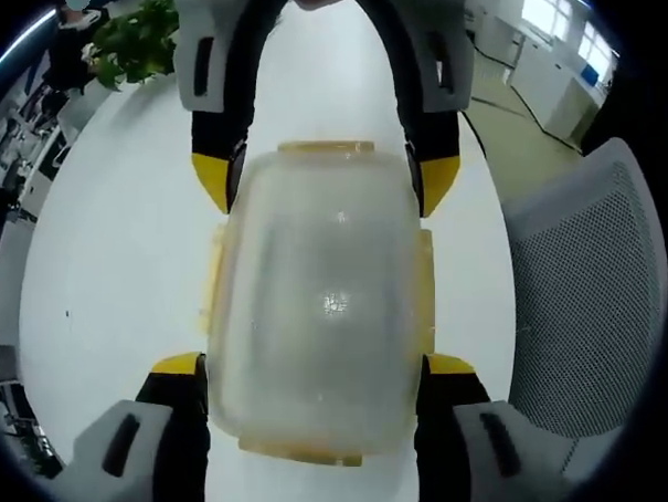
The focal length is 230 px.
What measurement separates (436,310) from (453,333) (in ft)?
0.081

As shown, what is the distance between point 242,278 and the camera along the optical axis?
0.554 ft

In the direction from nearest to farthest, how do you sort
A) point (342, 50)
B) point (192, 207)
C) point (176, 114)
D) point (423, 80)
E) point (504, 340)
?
point (423, 80) < point (504, 340) < point (192, 207) < point (176, 114) < point (342, 50)

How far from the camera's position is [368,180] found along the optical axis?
0.197 m

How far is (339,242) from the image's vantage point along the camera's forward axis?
0.181 metres

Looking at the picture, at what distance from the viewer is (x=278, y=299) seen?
16.7 centimetres

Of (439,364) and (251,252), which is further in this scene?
(251,252)

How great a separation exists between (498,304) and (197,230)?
29.1 cm

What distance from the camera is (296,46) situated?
333 millimetres

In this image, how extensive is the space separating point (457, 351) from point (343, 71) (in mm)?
386

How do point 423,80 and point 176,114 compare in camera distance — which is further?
point 176,114

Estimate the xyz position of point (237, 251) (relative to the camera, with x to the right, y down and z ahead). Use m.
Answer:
(-0.076, 0.001, 0.175)

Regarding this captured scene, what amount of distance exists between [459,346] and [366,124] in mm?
242

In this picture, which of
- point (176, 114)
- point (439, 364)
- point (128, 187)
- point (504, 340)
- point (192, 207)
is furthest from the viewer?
point (176, 114)

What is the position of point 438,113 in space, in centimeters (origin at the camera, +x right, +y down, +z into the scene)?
(4.6, -5.9, 8.1)

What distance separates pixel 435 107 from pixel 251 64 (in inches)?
3.19

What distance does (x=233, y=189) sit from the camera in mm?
123

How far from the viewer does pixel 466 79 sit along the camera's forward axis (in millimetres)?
64

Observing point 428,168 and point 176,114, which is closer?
point 428,168

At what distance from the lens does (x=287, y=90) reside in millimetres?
270

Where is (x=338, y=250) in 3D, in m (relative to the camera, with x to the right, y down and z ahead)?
(0.003, 0.000, 0.180)

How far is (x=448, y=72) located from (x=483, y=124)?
5.880 ft

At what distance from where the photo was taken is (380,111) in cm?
24.4
